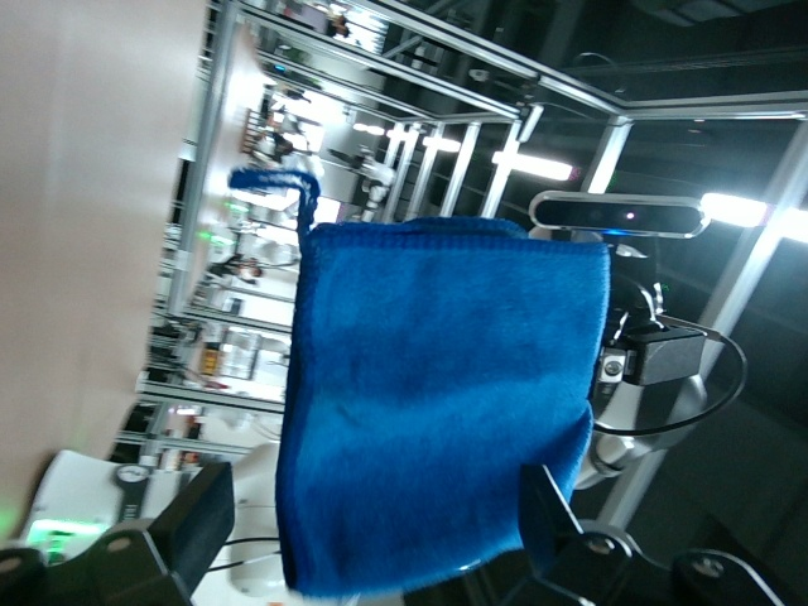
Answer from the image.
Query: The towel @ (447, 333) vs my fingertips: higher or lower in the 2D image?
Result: higher
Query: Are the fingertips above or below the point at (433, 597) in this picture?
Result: above
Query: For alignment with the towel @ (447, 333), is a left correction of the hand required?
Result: no
